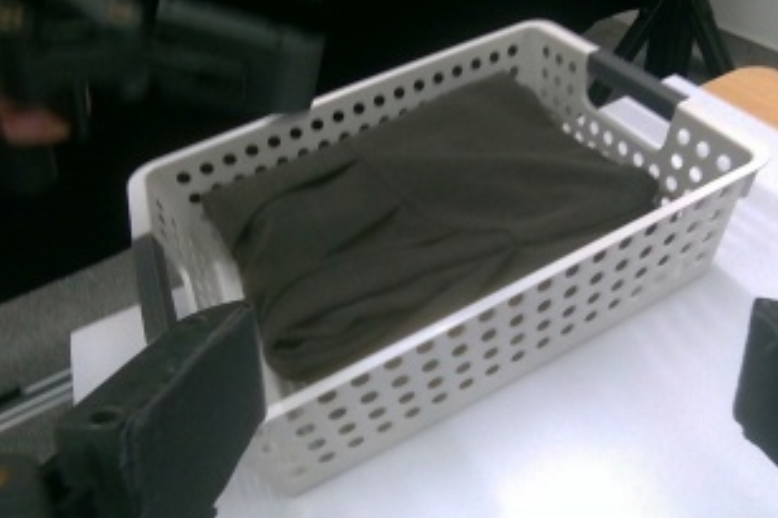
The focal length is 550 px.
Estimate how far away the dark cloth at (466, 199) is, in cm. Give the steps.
True span ≈ 21.6 cm
Edges: (247, 292), (587, 149)
Span in pixels = sqrt((587 - 247)^2 + (292 - 149)^2) = 369 px
Depth = focal length * true span / span in pixels = 550 * 21.6 / 369 = 32.2 cm
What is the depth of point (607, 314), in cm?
29.3
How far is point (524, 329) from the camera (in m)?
0.261
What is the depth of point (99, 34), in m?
0.141
